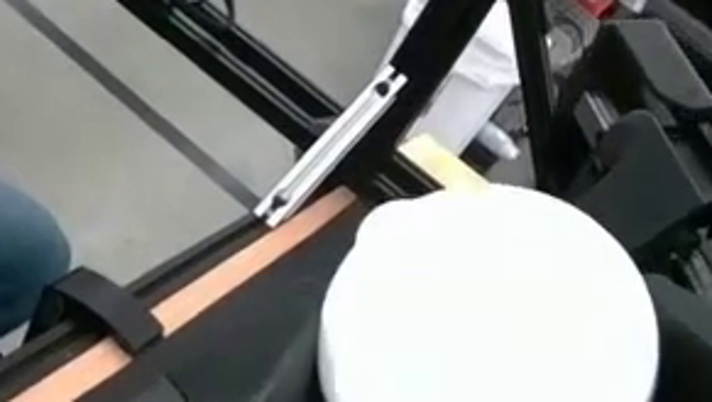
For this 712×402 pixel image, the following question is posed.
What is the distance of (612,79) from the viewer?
20.2 centimetres

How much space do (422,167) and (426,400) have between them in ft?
2.174

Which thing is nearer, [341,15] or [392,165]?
[392,165]

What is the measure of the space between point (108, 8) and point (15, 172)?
89.3 cm

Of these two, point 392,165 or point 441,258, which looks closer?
point 441,258

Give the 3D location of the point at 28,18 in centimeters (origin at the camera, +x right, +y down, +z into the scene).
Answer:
(-88.2, -49.4, 216.7)

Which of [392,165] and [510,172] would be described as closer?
[392,165]

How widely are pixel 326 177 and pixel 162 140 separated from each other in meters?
1.497

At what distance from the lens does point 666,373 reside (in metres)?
0.090

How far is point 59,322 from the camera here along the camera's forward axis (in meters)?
0.417

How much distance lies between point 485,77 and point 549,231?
86.73 inches

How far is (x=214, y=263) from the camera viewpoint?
503mm

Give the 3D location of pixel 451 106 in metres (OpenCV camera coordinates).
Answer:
(0.285, -0.281, 2.340)

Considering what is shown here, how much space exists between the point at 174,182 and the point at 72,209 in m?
0.297

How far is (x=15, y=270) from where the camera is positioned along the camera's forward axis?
0.732 m

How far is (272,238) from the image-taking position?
1.807ft

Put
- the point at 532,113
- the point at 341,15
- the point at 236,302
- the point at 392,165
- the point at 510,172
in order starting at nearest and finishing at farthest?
the point at 236,302
the point at 532,113
the point at 392,165
the point at 510,172
the point at 341,15

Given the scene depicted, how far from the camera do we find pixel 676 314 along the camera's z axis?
9.0 cm

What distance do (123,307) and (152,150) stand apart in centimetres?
162.1

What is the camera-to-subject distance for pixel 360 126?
1.921ft

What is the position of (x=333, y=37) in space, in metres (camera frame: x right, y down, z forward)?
(-0.079, -0.613, 2.975)

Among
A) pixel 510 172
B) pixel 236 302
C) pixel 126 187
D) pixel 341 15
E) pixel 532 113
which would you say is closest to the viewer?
pixel 236 302

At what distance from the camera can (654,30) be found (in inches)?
7.64
